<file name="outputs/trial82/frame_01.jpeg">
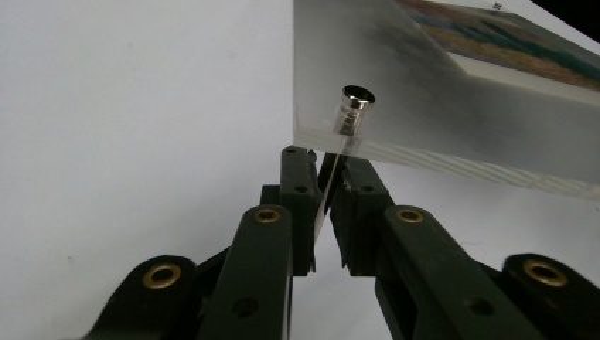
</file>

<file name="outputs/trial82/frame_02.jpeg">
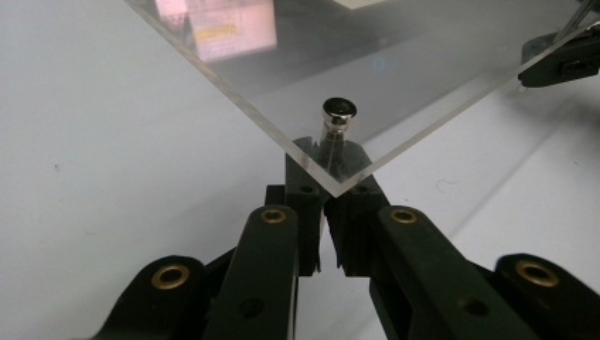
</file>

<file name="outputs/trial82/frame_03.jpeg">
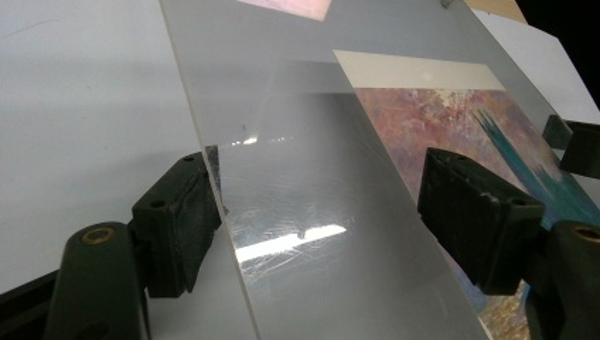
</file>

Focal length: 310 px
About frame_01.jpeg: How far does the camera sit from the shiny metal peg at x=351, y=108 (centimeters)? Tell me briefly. Estimated at 8 centimetres.
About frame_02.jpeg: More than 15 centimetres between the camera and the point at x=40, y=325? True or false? false
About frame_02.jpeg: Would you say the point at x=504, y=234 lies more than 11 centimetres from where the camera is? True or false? true
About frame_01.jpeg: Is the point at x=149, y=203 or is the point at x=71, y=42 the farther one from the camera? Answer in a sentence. The point at x=71, y=42 sits farther back.
